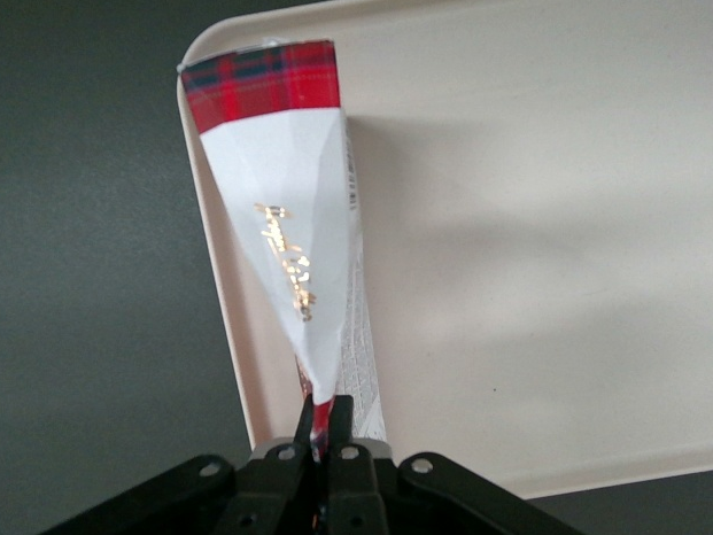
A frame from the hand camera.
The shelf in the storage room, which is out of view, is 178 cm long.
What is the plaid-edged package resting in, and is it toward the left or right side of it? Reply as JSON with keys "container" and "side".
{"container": "tray", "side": "left"}
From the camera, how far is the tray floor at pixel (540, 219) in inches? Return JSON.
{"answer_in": 9.0}
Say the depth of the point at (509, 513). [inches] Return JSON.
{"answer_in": 3.6}
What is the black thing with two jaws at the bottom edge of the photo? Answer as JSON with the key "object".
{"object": "gripper"}
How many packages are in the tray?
There is one package in the tray.
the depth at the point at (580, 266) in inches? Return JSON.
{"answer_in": 9.1}
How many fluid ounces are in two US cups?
16 fluid ounces
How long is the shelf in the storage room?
The shelf in the storage room is 178 cm long.
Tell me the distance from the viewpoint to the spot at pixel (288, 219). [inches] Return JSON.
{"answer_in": 5.0}
